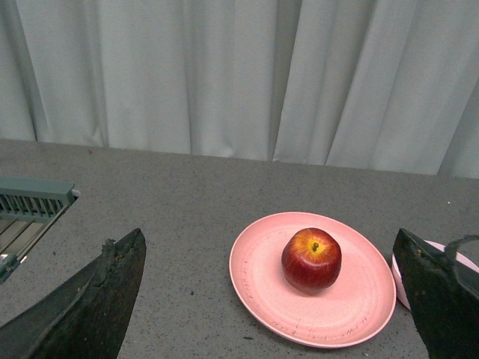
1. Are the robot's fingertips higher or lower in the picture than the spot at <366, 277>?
higher
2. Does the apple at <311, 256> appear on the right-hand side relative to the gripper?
yes
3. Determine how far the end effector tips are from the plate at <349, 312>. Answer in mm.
352 millimeters
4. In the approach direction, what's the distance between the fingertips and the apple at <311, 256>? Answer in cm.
20.2 centimeters
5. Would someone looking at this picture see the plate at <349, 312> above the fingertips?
no
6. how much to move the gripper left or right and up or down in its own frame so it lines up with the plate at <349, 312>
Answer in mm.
right: 136 millimeters, down: 274 millimeters
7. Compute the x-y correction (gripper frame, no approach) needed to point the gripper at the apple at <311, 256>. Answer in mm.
right: 82 millimeters, down: 200 millimeters
